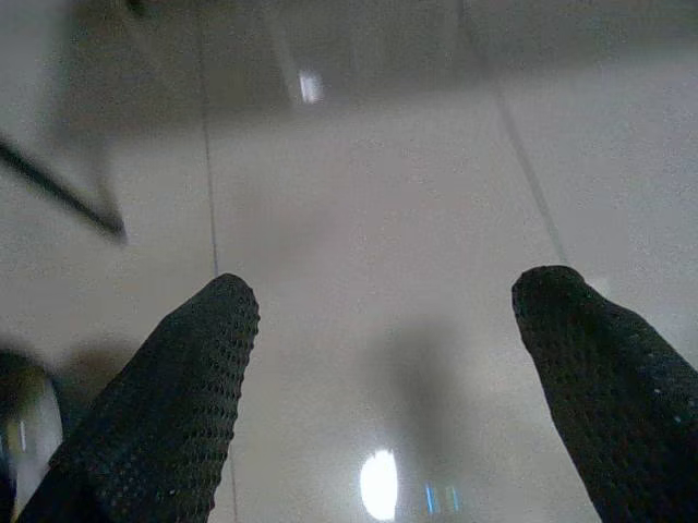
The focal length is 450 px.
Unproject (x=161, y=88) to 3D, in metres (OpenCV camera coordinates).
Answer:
(-0.389, -0.356, 0.898)

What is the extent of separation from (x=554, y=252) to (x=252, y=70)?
2.212 ft

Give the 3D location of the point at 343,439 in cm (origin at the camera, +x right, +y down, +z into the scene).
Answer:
(-1.2, 25.3, 62.2)

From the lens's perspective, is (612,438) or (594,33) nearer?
(612,438)

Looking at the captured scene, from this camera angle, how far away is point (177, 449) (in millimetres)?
62

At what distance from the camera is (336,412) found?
636mm

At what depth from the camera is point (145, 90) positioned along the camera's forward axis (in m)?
0.899

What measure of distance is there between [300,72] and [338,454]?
0.709 m

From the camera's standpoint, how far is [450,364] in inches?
25.19

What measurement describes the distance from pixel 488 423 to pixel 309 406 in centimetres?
25.4

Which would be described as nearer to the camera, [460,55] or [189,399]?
[189,399]

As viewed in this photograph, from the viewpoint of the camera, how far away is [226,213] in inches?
30.76

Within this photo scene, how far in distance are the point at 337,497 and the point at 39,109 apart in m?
0.946

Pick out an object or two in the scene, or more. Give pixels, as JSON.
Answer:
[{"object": "counter leg", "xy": [61, 191]}]

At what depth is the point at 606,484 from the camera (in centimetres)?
6.9

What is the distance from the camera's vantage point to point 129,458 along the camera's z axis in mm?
54

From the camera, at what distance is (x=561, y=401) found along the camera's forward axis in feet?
0.274

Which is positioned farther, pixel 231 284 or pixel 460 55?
pixel 460 55
